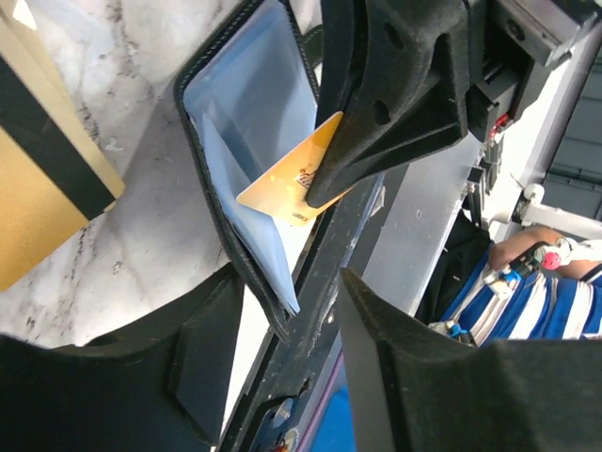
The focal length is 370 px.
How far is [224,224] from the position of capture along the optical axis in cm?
14.7

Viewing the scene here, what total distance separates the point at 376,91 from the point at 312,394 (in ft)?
1.272

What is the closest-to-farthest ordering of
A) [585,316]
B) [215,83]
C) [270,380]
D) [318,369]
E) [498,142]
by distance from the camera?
[215,83] → [270,380] → [318,369] → [498,142] → [585,316]

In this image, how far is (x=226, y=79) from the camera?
0.165 meters

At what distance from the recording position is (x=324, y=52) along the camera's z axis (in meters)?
0.133

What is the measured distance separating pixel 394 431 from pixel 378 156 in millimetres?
127

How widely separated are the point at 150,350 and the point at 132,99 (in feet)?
0.354

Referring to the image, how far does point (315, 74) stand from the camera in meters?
0.210

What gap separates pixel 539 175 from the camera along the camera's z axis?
2130mm

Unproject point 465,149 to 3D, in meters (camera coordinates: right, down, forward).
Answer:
(0.288, -0.145, 0.654)

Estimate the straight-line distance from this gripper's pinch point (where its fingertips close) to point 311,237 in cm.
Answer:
15.3

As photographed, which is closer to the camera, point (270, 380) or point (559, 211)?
point (270, 380)

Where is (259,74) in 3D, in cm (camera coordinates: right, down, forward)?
(-2.1, -7.5, 17.7)

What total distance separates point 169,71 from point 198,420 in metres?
0.126

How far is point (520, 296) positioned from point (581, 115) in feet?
5.553

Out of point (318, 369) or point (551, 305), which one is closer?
point (318, 369)

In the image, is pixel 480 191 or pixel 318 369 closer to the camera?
pixel 318 369

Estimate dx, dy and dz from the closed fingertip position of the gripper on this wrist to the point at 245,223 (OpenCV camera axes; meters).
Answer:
(-0.018, -0.022, 0.005)

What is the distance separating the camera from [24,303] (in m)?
0.131

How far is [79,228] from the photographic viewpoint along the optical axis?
13.3 centimetres

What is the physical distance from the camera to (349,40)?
4.54 inches

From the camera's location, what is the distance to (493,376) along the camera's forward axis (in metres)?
0.036

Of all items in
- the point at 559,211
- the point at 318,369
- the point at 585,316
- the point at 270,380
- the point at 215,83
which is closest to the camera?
the point at 215,83

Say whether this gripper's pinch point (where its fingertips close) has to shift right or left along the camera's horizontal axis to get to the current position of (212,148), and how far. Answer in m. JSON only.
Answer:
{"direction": "left", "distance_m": 0.033}

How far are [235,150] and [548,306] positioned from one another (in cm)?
106.2

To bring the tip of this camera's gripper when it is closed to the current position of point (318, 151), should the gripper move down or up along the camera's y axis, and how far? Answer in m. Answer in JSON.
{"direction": "up", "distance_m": 0.052}

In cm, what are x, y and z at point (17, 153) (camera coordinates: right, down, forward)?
(-8.6, -2.3, 10.9)
